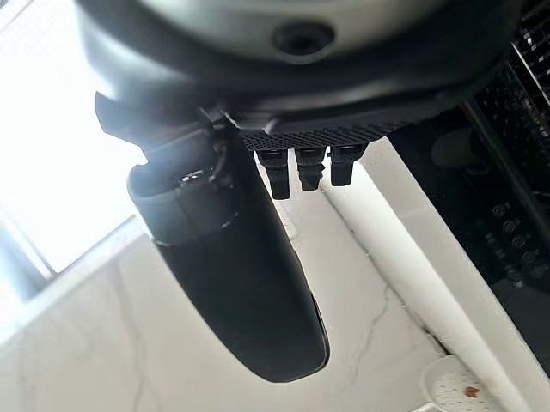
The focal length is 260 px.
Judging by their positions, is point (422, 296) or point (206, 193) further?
point (422, 296)

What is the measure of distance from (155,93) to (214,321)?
5.6 cm

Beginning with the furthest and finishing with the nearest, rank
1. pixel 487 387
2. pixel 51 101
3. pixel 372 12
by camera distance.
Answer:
pixel 51 101
pixel 487 387
pixel 372 12

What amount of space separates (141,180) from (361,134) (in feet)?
0.186

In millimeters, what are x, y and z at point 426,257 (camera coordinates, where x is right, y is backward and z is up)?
(172, -286, -49)

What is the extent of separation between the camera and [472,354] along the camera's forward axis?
41.2 centimetres

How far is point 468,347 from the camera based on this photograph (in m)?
0.402

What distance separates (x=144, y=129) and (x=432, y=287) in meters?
0.408

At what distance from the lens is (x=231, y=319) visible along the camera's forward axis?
0.069 meters

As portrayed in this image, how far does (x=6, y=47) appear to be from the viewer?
671mm

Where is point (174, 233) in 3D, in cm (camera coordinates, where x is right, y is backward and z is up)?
(-2.3, -6.0, -0.5)

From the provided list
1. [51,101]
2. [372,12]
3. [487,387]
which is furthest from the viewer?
[51,101]

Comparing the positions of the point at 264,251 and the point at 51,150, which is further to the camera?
the point at 51,150

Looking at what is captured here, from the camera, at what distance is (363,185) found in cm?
33.5

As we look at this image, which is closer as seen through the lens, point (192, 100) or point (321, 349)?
point (192, 100)

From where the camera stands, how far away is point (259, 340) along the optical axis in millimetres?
72

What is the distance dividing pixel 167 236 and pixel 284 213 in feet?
2.252

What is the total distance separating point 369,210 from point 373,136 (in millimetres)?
356

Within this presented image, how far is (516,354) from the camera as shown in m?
0.284

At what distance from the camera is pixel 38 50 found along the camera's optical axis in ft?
2.245

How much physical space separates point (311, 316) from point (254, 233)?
34 mm

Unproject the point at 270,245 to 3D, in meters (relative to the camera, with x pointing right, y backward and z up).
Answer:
(-0.001, -0.067, -0.008)

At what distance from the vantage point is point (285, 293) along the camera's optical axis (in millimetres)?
71
